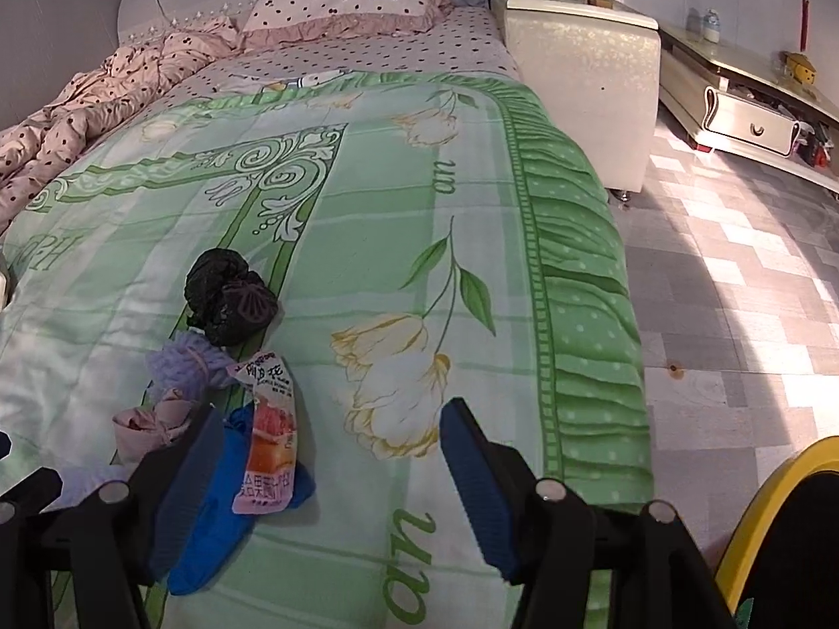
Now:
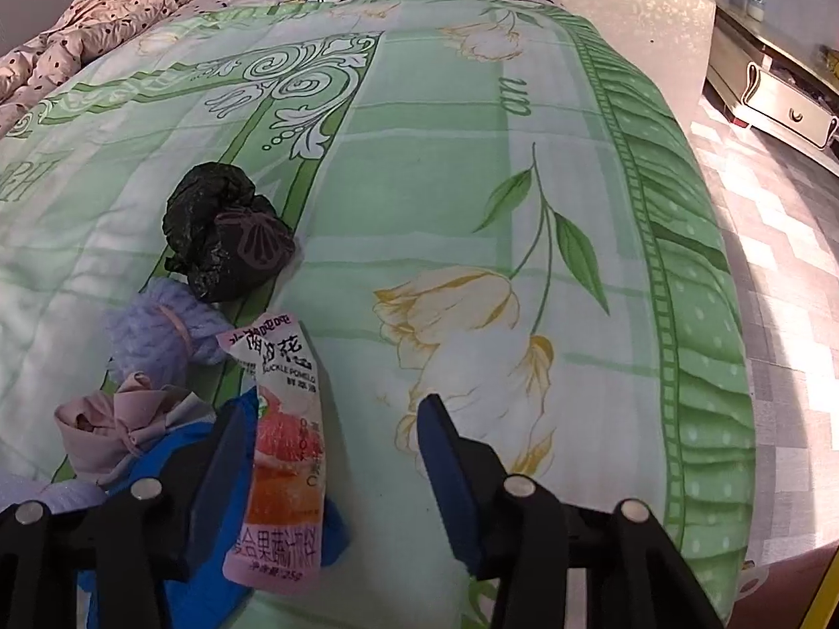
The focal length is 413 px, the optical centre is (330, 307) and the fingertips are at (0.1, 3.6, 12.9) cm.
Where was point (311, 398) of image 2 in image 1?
[288, 400]
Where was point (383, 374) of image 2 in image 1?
[336, 385]
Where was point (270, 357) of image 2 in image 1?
[262, 376]
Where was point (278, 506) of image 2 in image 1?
[267, 461]
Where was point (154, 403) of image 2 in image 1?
[185, 411]
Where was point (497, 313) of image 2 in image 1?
[412, 341]
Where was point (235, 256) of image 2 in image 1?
[237, 314]
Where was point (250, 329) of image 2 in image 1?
[249, 362]
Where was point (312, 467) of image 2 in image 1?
[288, 438]
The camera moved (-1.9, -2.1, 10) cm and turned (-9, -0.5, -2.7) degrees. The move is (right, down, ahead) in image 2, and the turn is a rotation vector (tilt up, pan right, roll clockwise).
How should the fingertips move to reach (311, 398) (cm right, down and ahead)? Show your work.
Same point in image 1: (288, 400)
Lens distortion: small
With the camera's turn undone = (288, 400) rotated by (9, 0.5, 2.7) degrees = (290, 332)
Disparity in y = 332 − 398 = -66 px
Pixels from centre = 332 − 307 = 25 px
Depth = (focal length × move down − pixels from centre × move ahead) / disparity = (413 × (-2.1) − 25 × 10) / (-66) = (-867.3 − 250) / (-66) = -1117.3 / (-66) = 16.9 cm
Right of the camera = (x − centre x) × depth / focal length = (311 − 330) × 16.9 / 413 = -0.8 cm
Down from the camera = (y − centre y) × depth / focal length = (398 − 307) × 16.9 / 413 = 3.7 cm
Offset = (right, down, depth) − fingertips = (-0.8, 3.7, 16.9) − (0.1, 3.6, 12.9) = (-0.9, 0.1, 4.0) cm
If I closed now, would that point be between the fingertips? no
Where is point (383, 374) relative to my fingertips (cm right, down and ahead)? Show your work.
Same point in image 1: (336, 385)
Lens distortion: small
With the camera's turn undone = (336, 385) rotated by (9, 0.5, 2.7) degrees = (337, 320)
Disparity in y = 320 − 374 = -54 px
Pixels from centre = 320 − 307 = 13 px
Depth = (focal length × move down − pixels from centre × move ahead) / disparity = (413 × (-2.1) − 13 × 10) / (-54) = (-867.3 − 130) / (-54) = -997.3 / (-54) = 18.5 cm
Right of the camera = (x − centre x) × depth / focal length = (383 − 330) × 18.5 / 413 = 2.4 cm
Down from the camera = (y − centre y) × depth / focal length = (374 − 307) × 18.5 / 413 = 3.0 cm
Offset = (right, down, depth) − fingertips = (2.4, 3.0, 18.5) − (0.1, 3.6, 12.9) = (2.3, -0.6, 5.6) cm
If I closed now, would that point be between the fingertips? no
